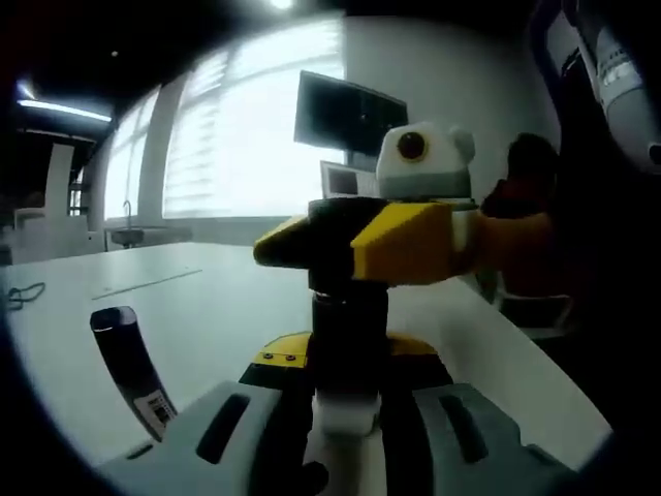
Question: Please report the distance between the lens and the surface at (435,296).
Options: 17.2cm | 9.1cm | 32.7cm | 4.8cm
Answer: 32.7cm

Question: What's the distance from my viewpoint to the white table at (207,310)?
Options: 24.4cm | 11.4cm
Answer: 24.4cm

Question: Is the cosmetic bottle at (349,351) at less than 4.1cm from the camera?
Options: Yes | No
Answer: No

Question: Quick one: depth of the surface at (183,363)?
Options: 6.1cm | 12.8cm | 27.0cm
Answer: 12.8cm

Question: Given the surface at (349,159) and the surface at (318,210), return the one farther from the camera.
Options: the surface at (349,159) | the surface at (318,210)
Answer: the surface at (349,159)

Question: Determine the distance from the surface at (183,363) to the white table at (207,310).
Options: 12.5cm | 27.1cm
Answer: 12.5cm

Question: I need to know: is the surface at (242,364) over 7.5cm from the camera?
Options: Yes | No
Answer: Yes

